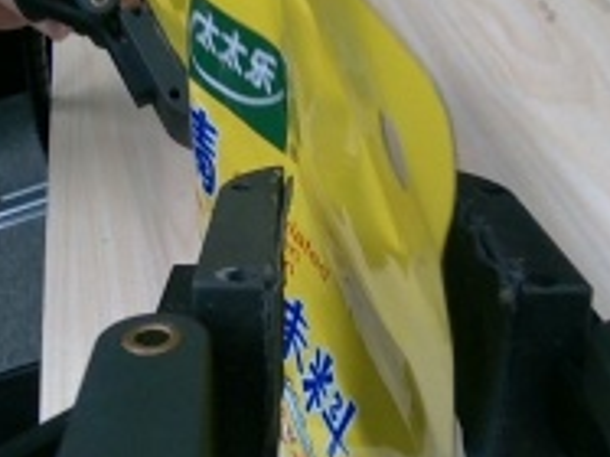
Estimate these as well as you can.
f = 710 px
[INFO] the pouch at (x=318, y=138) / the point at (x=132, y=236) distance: 24.6 centimeters.
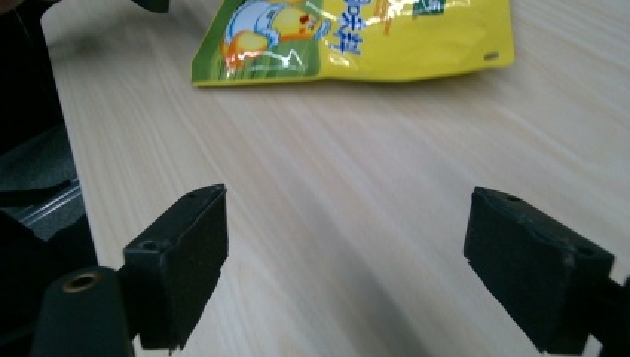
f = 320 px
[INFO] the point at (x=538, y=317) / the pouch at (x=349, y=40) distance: 17.6 centimeters.
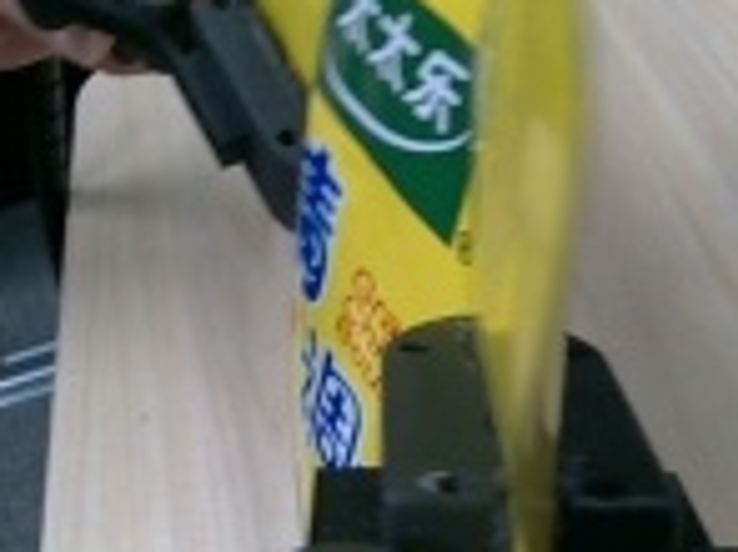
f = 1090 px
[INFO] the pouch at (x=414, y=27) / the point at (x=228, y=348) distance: 22.8 centimeters.
